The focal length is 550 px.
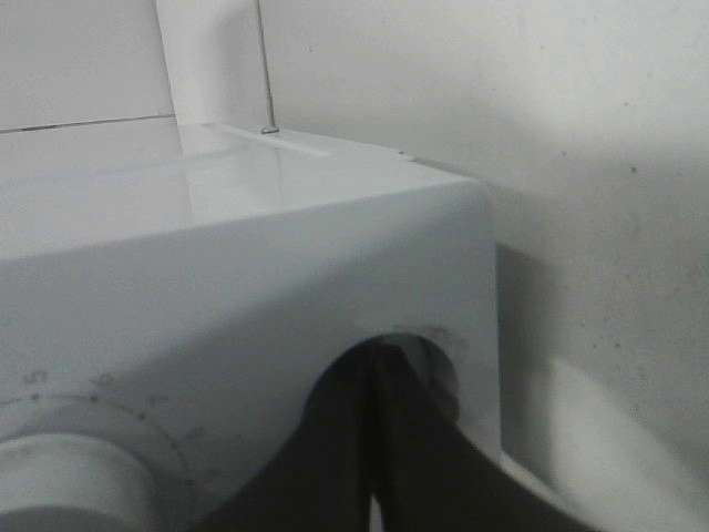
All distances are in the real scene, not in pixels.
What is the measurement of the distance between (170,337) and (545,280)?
0.269 ft

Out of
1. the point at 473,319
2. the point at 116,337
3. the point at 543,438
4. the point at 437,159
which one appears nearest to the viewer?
the point at 116,337

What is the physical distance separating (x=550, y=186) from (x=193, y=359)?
82 millimetres

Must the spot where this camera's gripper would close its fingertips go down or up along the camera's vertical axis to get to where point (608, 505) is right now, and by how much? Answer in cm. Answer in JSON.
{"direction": "down", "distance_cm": 2.3}

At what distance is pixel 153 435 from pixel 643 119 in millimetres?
100

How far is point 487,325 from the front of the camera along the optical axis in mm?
116

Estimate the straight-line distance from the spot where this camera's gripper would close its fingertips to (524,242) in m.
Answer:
0.05

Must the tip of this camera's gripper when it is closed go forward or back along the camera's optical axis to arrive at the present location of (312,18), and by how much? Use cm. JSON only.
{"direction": "forward", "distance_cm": 13.7}

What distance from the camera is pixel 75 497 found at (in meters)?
0.08

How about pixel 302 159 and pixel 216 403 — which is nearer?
pixel 216 403

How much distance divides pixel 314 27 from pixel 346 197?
180mm

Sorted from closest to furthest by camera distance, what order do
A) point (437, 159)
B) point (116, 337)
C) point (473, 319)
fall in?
point (116, 337) < point (473, 319) < point (437, 159)

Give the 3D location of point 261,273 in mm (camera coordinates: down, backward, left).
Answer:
(5, -96, 16)

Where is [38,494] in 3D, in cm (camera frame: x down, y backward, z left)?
(3.4, -7.6, 4.3)

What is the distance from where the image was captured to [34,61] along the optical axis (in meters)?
0.77

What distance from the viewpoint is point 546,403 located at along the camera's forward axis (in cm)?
13.2

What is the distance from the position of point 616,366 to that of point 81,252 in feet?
0.33

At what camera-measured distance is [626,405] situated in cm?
10.9

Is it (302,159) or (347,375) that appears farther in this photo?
(302,159)

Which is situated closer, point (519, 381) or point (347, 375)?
point (347, 375)

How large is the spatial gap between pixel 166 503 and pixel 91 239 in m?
0.05

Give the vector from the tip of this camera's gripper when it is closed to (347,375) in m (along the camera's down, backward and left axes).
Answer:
(-0.007, 0.017, 0.002)

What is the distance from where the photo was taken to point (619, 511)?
0.11 meters

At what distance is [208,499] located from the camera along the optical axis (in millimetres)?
98

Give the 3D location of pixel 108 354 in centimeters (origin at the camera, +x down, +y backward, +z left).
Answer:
(1.7, -8.9, 3.9)

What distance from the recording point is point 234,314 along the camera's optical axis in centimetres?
9.5

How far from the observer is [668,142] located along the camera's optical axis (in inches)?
3.67
